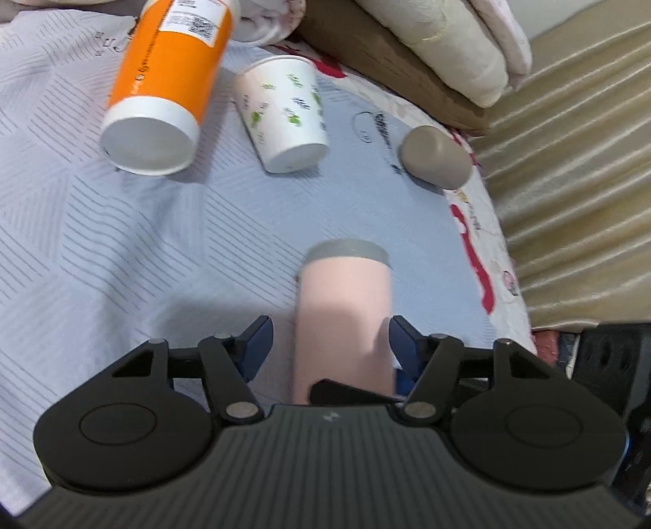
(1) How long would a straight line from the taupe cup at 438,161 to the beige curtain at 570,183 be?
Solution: 824mm
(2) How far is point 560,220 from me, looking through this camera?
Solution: 787mm
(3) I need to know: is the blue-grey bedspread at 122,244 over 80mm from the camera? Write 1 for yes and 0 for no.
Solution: 1
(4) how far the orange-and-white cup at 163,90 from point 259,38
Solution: 215mm
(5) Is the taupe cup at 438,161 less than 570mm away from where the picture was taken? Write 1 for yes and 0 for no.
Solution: 1
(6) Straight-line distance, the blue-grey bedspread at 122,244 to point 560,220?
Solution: 1104mm
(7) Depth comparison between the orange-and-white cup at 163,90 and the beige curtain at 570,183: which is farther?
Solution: the beige curtain
